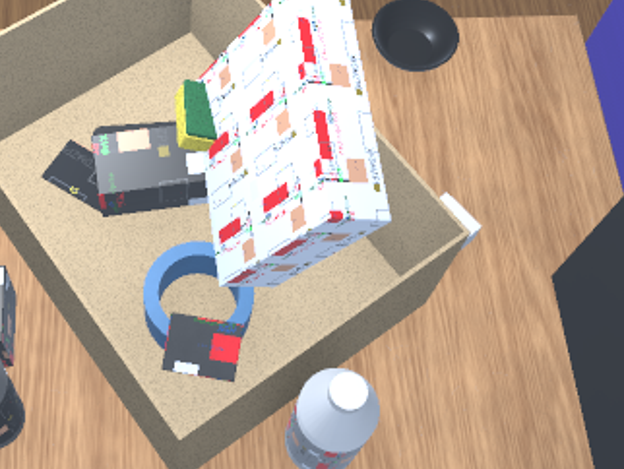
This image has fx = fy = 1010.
Operator: What is the distance between the camera and the box at (146,171)?
Robot: 95.2 cm
Operator: Which is closer to where the photo was taken from, the spot at (194,70) or the spot at (123,157)?
Robot: the spot at (123,157)
Operator: Find the real distance, not the image one, between the spot at (252,427) and the box at (146,171).
Robot: 25.9 cm
Operator: How far is the spot at (123,157) to the spot at (183,177)?
Robot: 6.1 cm
Operator: the spot at (78,20) further from lens than the spot at (407,39)
Reply YES or NO.
Robot: NO
